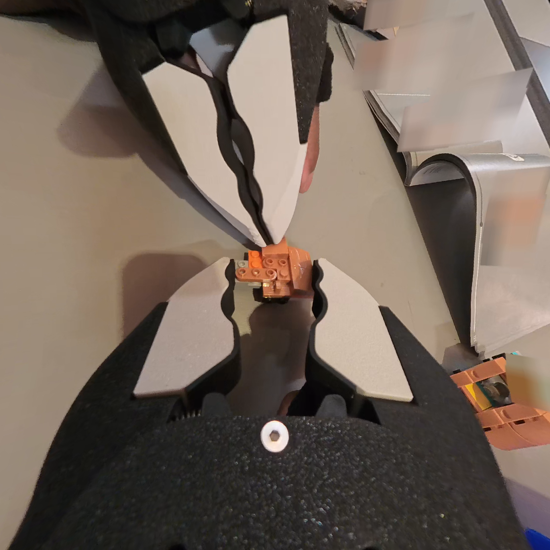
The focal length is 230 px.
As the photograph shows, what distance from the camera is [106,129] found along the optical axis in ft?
0.50

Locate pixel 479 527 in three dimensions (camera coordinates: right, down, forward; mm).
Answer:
(35, 43, 40)

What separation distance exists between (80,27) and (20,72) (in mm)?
58

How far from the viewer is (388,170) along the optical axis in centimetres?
21.0

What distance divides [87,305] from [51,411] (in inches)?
2.02

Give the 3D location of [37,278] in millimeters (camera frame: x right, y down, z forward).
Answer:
(-126, 2, 122)

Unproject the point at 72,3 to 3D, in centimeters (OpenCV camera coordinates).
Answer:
(-13.4, -18.0, 15.3)

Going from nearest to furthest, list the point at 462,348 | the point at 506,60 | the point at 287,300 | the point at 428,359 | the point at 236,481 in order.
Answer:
the point at 236,481 < the point at 428,359 < the point at 287,300 < the point at 462,348 < the point at 506,60

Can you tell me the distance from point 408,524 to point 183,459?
0.04 meters

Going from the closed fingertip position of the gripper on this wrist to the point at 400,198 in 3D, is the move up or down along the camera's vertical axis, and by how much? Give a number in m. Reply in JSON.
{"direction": "up", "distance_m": 0.059}

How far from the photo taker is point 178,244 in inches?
5.74

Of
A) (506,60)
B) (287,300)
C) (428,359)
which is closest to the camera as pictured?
(428,359)

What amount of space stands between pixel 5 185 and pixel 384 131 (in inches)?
11.24

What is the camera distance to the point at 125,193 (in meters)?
0.14

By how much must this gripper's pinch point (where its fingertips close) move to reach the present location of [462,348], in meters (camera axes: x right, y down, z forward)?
(0.147, 0.066, 0.036)

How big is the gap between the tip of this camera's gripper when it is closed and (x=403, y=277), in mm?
110

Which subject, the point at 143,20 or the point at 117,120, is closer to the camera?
the point at 143,20

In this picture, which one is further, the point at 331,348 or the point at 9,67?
the point at 9,67

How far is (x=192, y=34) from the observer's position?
0.10 metres

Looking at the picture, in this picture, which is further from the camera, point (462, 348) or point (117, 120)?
point (462, 348)

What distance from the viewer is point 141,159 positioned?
0.15 meters

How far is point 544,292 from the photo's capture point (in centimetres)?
20.5

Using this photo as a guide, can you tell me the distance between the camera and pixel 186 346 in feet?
0.24

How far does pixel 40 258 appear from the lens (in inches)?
4.92

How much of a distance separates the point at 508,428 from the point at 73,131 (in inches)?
12.85

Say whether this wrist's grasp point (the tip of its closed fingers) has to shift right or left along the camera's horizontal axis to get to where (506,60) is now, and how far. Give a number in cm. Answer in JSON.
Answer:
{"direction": "right", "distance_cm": 32.3}
